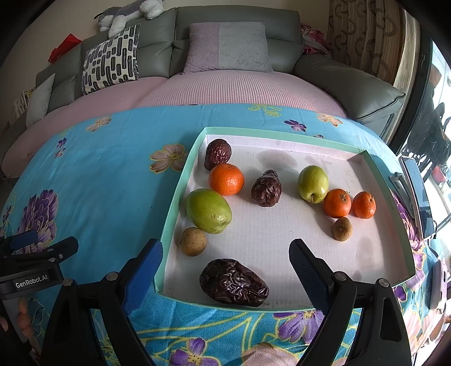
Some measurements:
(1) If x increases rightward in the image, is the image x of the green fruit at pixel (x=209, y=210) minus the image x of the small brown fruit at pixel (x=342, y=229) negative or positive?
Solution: negative
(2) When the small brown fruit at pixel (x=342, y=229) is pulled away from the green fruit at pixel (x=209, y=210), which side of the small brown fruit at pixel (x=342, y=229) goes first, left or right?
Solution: right
